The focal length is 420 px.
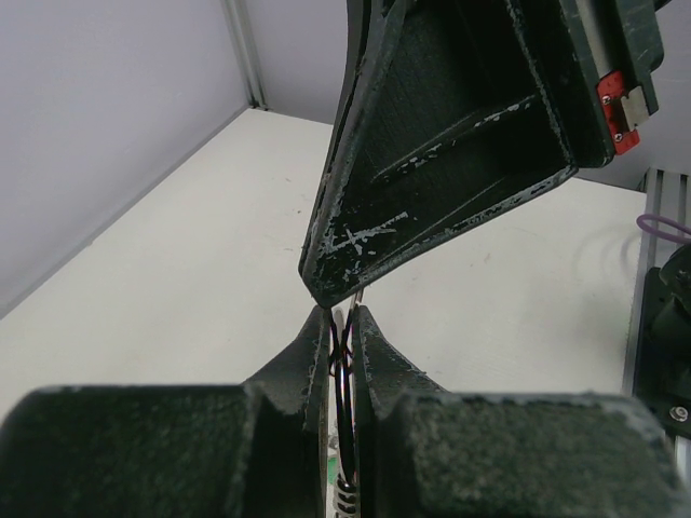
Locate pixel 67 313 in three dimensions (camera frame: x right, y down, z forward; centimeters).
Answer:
(-36.0, 6.5, 54.2)

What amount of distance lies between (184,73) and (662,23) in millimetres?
694

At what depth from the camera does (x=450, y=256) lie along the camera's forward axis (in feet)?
1.80

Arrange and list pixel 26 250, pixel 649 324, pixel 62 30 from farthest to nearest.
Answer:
pixel 26 250, pixel 62 30, pixel 649 324

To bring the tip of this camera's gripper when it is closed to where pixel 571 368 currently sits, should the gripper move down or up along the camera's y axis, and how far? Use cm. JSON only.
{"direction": "down", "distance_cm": 9.1}

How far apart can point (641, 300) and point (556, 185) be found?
0.46 m

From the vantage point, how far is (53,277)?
0.58m

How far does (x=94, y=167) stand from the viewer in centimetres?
62.9

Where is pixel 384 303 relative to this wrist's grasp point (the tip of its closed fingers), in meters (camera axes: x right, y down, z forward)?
(0.047, 0.031, 0.360)

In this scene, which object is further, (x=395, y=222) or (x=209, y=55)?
(x=209, y=55)

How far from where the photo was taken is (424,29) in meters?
0.11

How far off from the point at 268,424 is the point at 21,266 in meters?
0.70

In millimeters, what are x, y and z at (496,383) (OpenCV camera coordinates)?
(155, 124, 434)

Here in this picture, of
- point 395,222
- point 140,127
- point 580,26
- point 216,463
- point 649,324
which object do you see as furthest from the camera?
point 140,127

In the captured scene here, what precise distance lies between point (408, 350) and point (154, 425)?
450 mm

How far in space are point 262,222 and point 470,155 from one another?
20.59 inches

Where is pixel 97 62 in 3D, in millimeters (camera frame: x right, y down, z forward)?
(-349, -283, 588)

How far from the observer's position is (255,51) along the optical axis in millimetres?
814

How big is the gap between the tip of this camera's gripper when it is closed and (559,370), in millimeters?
375

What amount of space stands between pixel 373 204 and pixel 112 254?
1.949 feet

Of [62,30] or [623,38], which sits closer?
[623,38]

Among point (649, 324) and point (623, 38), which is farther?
point (649, 324)

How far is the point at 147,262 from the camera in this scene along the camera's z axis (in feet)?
1.93

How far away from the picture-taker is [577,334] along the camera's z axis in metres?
0.46

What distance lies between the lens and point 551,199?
1.967ft

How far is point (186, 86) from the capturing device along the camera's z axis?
2.412 feet

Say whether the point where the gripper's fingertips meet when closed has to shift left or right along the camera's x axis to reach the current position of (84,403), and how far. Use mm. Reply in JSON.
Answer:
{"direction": "left", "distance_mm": 21}
